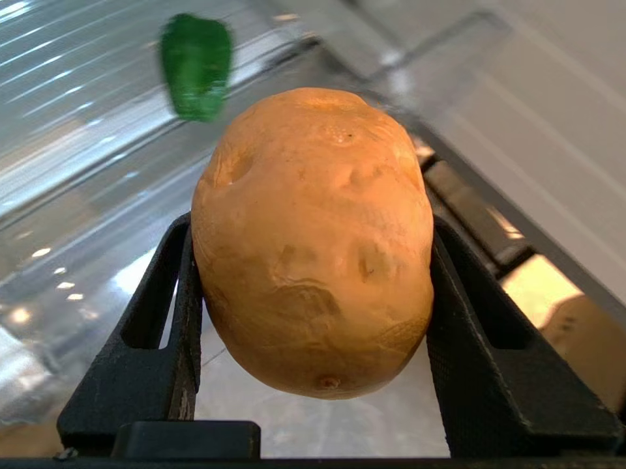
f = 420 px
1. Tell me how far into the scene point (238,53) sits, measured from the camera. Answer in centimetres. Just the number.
49.0
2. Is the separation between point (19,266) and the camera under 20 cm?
No
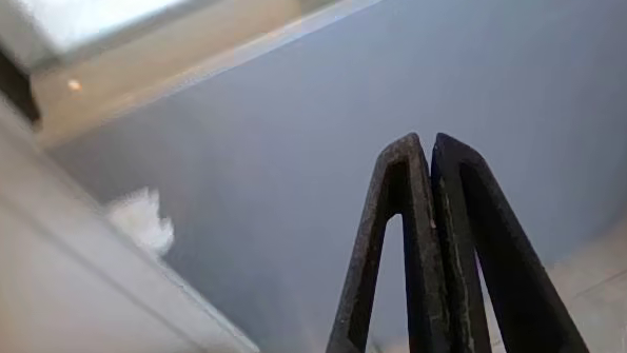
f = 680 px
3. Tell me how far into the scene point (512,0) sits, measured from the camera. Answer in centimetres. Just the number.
54.6
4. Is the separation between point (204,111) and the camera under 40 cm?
No
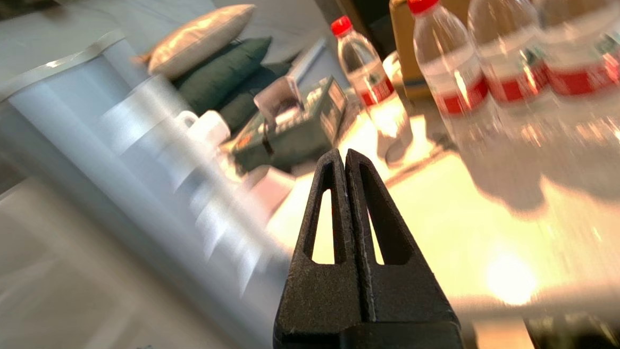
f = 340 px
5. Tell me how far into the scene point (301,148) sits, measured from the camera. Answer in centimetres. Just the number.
77.7
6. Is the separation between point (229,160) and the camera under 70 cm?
No
